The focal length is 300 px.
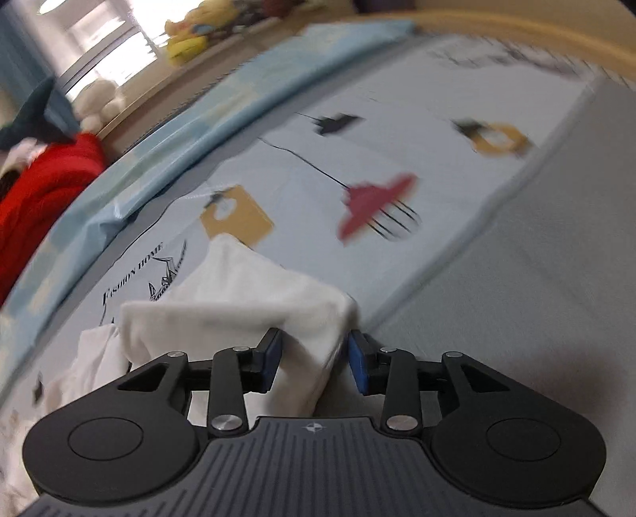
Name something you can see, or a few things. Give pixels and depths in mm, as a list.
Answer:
- printed sheet (398, 167): 201 mm

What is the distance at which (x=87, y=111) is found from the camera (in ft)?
2.51

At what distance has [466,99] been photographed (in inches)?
8.83

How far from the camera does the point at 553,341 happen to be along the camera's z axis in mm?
94

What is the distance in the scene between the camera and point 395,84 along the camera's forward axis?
11.63 inches

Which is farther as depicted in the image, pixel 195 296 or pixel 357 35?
pixel 357 35

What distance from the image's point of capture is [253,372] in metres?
0.09

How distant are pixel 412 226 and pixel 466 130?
11.2 cm

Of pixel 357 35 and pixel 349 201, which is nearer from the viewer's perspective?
pixel 349 201

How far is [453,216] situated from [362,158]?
100mm

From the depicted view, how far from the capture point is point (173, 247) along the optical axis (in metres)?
0.27

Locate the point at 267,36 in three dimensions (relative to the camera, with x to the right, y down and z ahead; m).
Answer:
(-0.179, -0.861, 0.858)

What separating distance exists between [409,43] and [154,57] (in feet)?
5.66

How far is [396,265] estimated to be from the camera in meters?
0.15

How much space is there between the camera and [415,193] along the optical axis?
7.03 inches

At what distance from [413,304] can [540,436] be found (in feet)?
0.31

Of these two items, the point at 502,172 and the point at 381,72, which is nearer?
the point at 502,172

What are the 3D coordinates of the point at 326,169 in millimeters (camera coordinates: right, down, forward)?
(9, -80, 236)
